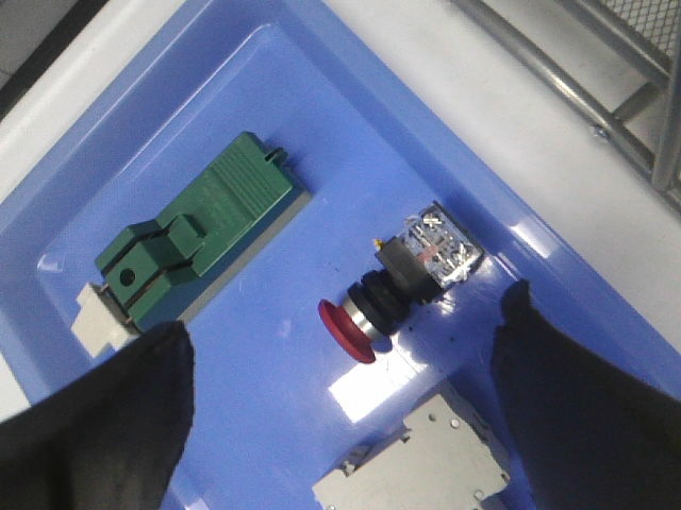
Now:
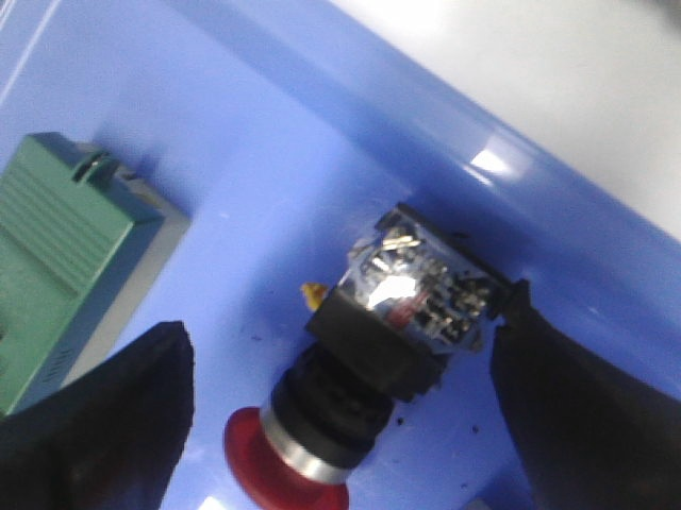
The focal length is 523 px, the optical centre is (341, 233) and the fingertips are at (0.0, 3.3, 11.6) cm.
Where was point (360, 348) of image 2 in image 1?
[401, 269]
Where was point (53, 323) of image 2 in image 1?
[238, 231]
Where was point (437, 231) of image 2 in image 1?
[451, 218]
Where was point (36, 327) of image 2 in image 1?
[228, 232]
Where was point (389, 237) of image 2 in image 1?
[426, 217]
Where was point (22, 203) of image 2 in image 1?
[233, 166]
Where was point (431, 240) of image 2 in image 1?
[447, 222]
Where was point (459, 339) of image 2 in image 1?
[451, 272]
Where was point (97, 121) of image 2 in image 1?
[272, 130]
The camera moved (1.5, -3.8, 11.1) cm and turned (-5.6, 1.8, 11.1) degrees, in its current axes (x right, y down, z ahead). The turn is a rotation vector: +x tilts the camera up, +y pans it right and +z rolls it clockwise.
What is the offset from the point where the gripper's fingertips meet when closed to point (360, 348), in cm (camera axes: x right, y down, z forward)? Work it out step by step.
Match in image 1: (401, 269)
Lens distortion: small
Without the rotation = (401, 269) rotated by (5.6, -1.8, -11.1) degrees = (385, 208)
Parallax in y = 208 - 348 = -140 px
Pixels from centre = 208 - 233 = -25 px
Depth = (focal length * move down - pixels from centre * move ahead) / parallax = (523 * (-3.8) - (-25) * 11.1) / (-140) = (-1987.4 - (-277.5)) / (-140) = -1709.9 / (-140) = 12.2 cm
Right of the camera = (x - centre x) * depth / focal length = (360 - 341) * 12.2 / 523 = 0.4 cm
Down from the camera = (y - centre y) * depth / focal length = (348 - 233) * 12.2 / 523 = 2.7 cm
Offset = (right, down, depth) - fingertips = (0.4, 2.7, 12.2) - (0.0, 3.3, 11.6) = (0.4, -0.6, 0.6) cm
Between the fingers? maybe
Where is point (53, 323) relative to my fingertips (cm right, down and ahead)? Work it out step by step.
Match in image 1: (238, 231)
Lens distortion: small
Without the rotation = (238, 231) rotated by (5.6, -1.8, -11.1) degrees = (217, 202)
Parallax in x = 217 - 53 = 164 px
Pixels from centre = 217 - 341 = -124 px
Depth = (focal length * move right - pixels from centre * move ahead) / parallax = (523 * 1.5 - (-124) * 11.1) / 164 = (784.5 - (-1376.4)) / 164 = 2160.9 / 164 = 13.2 cm
Right of the camera = (x - centre x) * depth / focal length = (53 - 341) * 13.2 / 523 = -7.3 cm
Down from the camera = (y - centre y) * depth / focal length = (323 - 233) * 13.2 / 523 = 2.3 cm
Offset = (right, down, depth) - fingertips = (-7.3, 2.3, 13.2) - (0.0, 3.3, 11.6) = (-7.3, -1.0, 1.6) cm
Between the fingers? no
